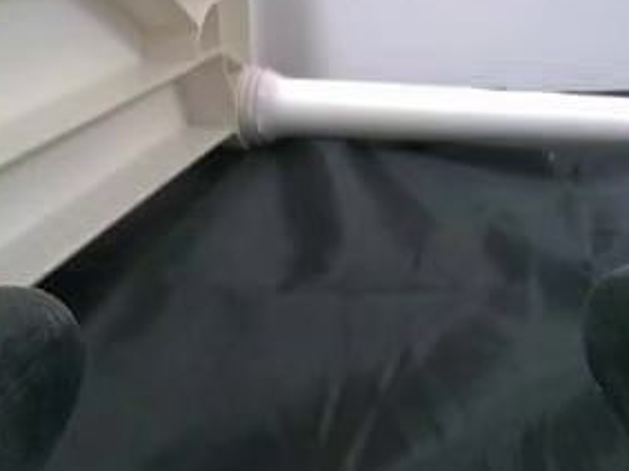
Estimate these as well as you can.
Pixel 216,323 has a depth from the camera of forty-one centimetres.
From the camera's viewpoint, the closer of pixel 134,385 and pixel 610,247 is pixel 134,385.
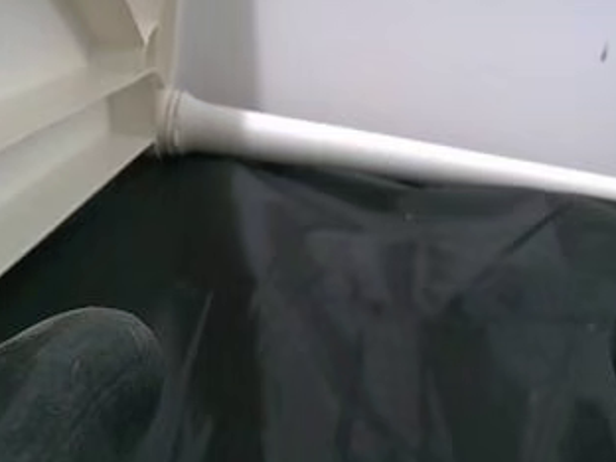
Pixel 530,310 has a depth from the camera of forty-six centimetres.
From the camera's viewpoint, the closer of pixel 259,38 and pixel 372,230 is pixel 372,230.
